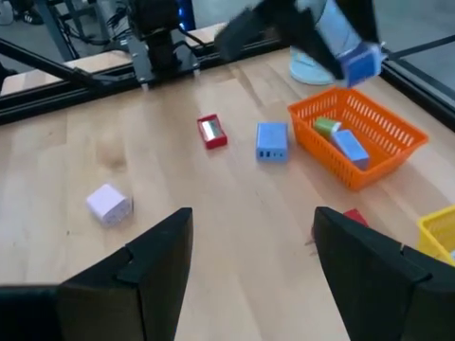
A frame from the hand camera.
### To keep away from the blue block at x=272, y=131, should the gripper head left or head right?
Left.

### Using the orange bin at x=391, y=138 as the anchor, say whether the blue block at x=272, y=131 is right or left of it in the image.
Left.

